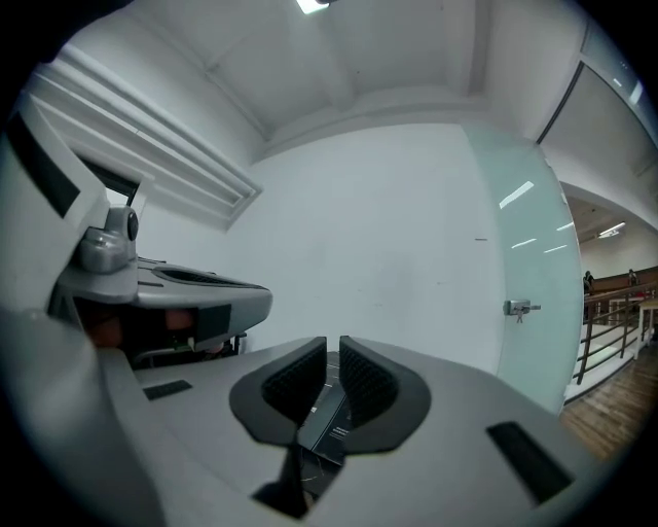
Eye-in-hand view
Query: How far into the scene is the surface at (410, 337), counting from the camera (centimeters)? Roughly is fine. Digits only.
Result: 78
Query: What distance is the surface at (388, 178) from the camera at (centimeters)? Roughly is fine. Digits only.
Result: 99
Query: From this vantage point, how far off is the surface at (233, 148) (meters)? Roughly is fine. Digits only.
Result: 1.39
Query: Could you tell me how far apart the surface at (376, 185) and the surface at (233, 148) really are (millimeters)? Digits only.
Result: 1685
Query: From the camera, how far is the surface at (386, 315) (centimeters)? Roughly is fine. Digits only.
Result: 86
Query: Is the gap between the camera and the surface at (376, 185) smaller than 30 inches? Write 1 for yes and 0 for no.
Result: 0
